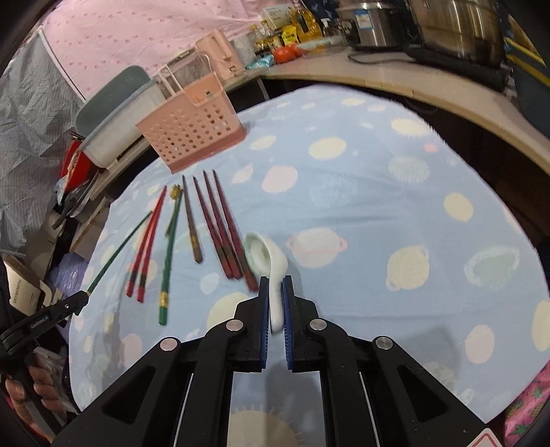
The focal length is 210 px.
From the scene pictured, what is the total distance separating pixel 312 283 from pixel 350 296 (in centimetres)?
3.2

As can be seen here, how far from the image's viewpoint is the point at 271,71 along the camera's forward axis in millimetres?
641

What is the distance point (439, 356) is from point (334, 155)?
24.0 centimetres

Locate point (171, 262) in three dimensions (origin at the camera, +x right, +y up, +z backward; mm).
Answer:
(-132, -39, -241)

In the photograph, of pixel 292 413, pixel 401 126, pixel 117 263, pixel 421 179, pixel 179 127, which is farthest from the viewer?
pixel 179 127

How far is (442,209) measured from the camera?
0.153 meters

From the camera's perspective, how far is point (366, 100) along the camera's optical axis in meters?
0.323

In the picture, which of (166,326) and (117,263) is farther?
(117,263)

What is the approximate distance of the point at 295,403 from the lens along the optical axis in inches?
4.34

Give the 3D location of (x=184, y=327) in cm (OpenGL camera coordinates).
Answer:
(-9.0, -9.3, -17.8)

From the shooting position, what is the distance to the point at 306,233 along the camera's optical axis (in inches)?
7.66

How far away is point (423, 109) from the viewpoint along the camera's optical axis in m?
0.274

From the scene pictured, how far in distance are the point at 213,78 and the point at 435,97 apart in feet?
1.292

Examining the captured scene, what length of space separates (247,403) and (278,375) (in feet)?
0.114

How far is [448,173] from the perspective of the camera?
17.0 cm

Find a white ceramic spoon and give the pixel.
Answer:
[264, 258]

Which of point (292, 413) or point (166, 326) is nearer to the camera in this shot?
point (292, 413)

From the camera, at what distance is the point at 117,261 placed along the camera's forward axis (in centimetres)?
30.2
